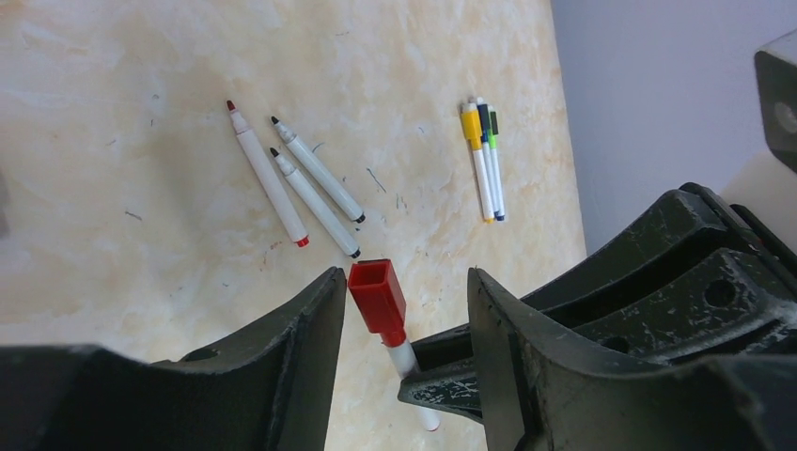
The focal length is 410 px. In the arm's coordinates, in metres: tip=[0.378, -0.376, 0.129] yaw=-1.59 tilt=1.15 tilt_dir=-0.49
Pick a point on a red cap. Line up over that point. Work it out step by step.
Red cap: at (374, 288)
Spot straight below the gripper: (262, 271)
Gap right in the picture ≈ -0.023 m (measured parallel to the ground, though from here the point appears right of the landing spot)
Gap up in the picture ≈ -0.002 m
Picture right, in the arm's axes = (cos(yaw), sin(yaw)) = (cos(-1.59), sin(-1.59)) = (-0.019, -1.000)
Picture up, in the arm's axes = (-sin(yaw), cos(yaw)) = (1.000, -0.019)
Move = gap right * picture right + gap up * picture up = -0.023 * (-0.019, -1.000) + (-0.002) * (1.000, -0.019) = (-0.002, 0.023) m
Goal = tip + move = (0.378, -0.376) + (-0.002, 0.023) = (0.376, -0.353) m
Distance to move = sqrt((-0.002)^2 + 0.023^2) = 0.023 m
Already lined up (within 0.02 m)? 0.023 >= 0.02, so no
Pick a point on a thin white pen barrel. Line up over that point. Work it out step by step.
Thin white pen barrel: at (300, 150)
Spot straight below the gripper: (262, 271)
Gap right in the picture ≈ 0.017 m
Gap up in the picture ≈ 0.070 m
Picture right, in the arm's axes = (cos(yaw), sin(yaw)) = (cos(-1.59), sin(-1.59)) = (-0.019, -1.000)
Picture up, in the arm's axes = (-sin(yaw), cos(yaw)) = (1.000, -0.019)
Move = gap right * picture right + gap up * picture up = 0.017 * (-0.019, -1.000) + 0.070 * (1.000, -0.019) = (0.070, -0.018) m
Goal = tip + move = (0.378, -0.376) + (0.070, -0.018) = (0.448, -0.394) m
Distance to move = sqrt(0.070^2 + (-0.018)^2) = 0.072 m
Already lined up (within 0.02 m)? 0.072 >= 0.02, so no
